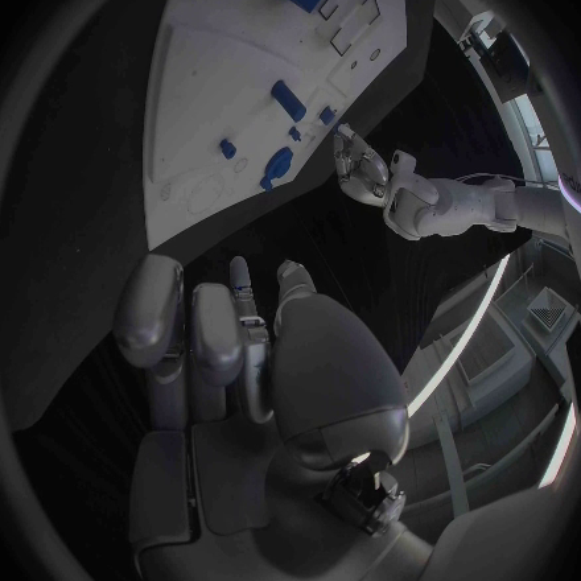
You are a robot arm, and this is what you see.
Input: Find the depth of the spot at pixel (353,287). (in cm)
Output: 103.4
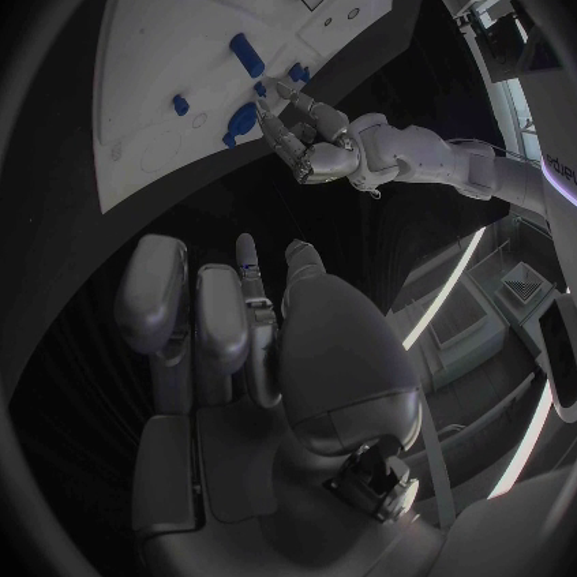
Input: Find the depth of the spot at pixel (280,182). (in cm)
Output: 87.1
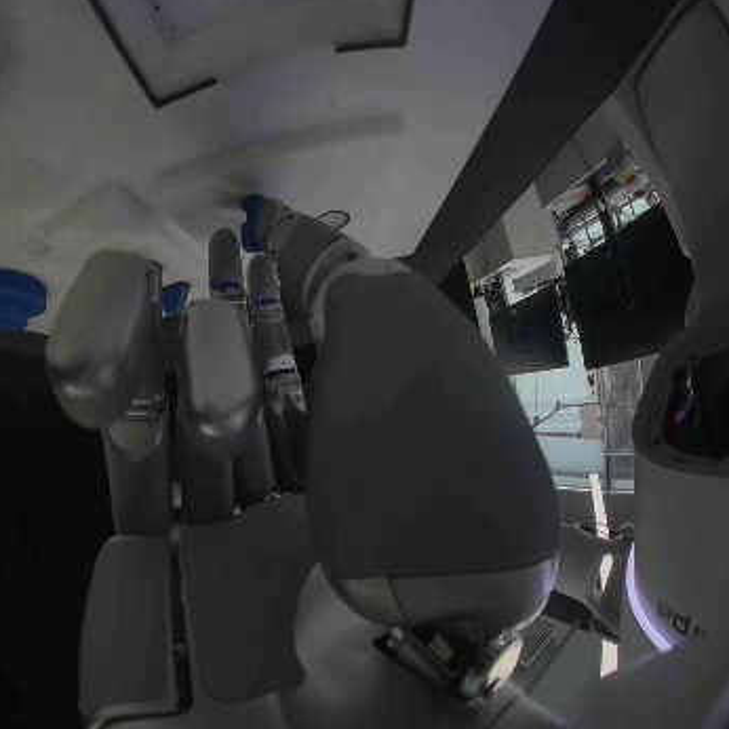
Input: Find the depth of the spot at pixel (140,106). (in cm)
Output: 5.5
